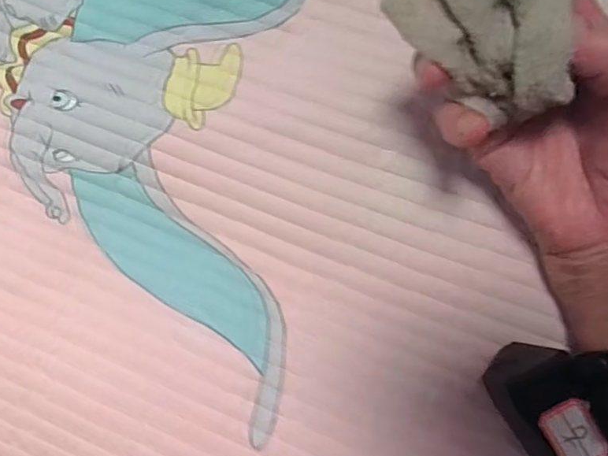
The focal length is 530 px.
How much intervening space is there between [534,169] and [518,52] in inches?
2.57

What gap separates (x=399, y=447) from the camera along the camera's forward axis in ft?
0.910

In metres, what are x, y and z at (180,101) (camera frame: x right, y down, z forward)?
(-0.067, -0.069, 0.281)

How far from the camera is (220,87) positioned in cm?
28.0

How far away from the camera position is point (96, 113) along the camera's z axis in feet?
0.941

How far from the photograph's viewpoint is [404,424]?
0.278m

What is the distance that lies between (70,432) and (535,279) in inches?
9.82

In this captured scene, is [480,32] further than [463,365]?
No

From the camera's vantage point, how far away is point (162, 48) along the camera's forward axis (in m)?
0.284

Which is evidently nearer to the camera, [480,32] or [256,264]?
[480,32]

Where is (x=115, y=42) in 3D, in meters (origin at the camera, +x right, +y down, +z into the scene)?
(-0.106, -0.104, 0.286)

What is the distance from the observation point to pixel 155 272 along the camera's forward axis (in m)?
0.285

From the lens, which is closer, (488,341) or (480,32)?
(480,32)

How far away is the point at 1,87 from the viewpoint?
0.295 meters

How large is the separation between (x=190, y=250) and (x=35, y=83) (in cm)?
13.4

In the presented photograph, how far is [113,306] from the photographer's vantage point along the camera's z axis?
285mm

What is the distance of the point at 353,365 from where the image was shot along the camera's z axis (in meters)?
0.280

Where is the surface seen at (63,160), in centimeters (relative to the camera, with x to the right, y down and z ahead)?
(-13.7, -3.8, 29.1)

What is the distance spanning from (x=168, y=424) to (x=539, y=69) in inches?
9.27

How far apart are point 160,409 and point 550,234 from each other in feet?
0.676
